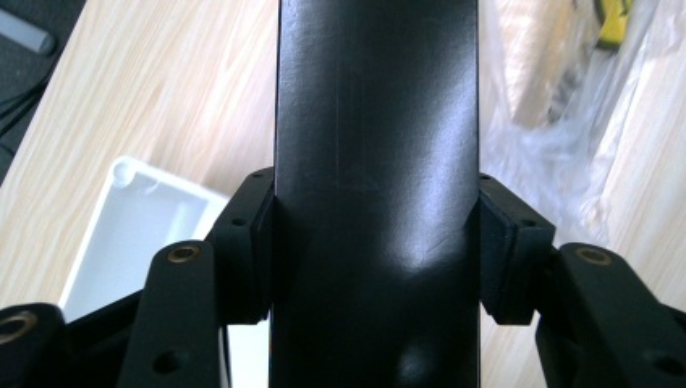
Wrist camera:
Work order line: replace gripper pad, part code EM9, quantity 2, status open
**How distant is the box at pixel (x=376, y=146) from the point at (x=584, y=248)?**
5 cm

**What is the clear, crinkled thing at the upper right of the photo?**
A clear plastic bag

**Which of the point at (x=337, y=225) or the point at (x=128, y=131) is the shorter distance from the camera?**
the point at (x=337, y=225)

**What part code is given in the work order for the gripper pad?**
EM9

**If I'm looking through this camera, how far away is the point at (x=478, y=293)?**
9 cm

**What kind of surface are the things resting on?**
A light wood-grain tabletop

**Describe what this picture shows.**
A black two-fingered gripper holds a glossy black box above a light wood surface, with a white tray and a clear plastic bag nearby.

